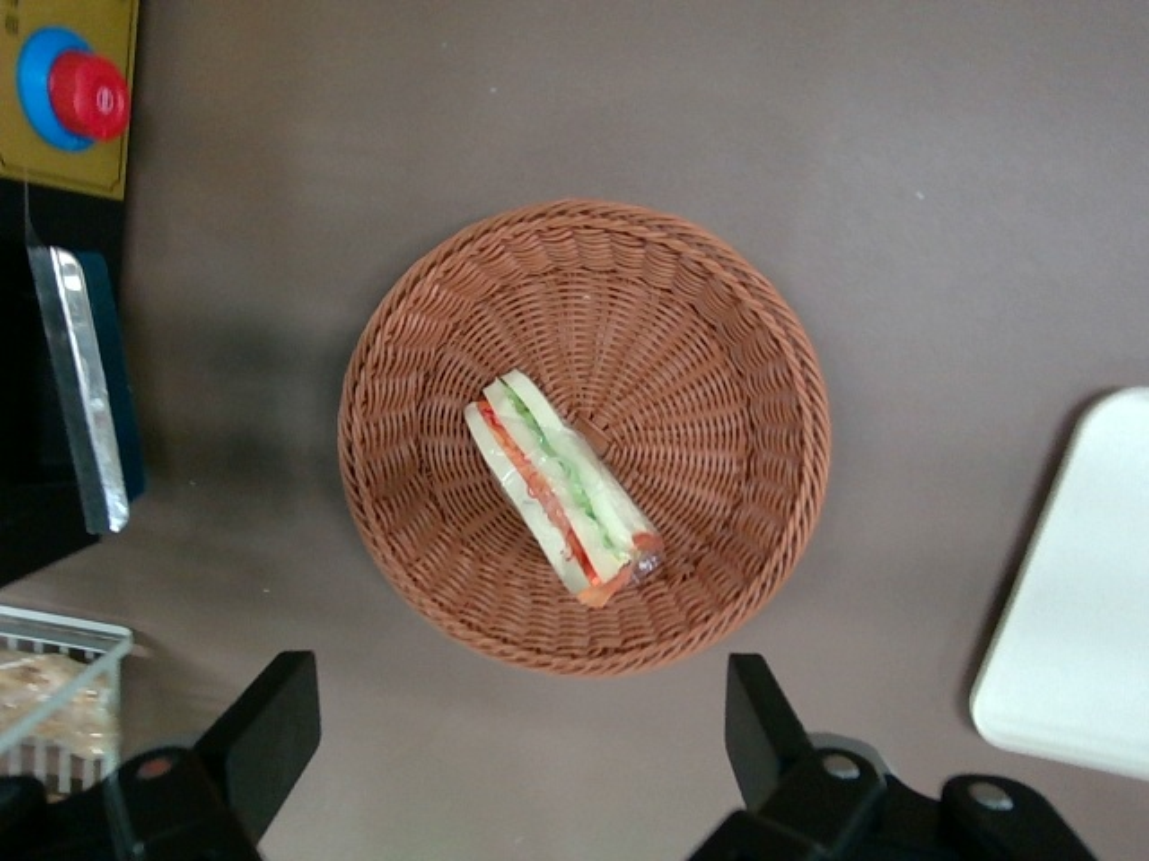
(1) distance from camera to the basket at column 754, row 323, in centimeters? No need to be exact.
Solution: About 40 centimeters
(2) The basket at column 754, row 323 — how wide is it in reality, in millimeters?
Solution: About 290 millimeters
